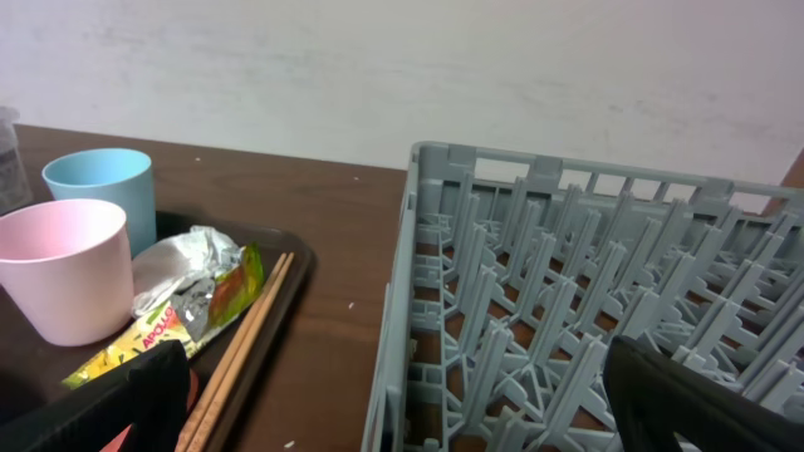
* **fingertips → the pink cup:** 9.4 in
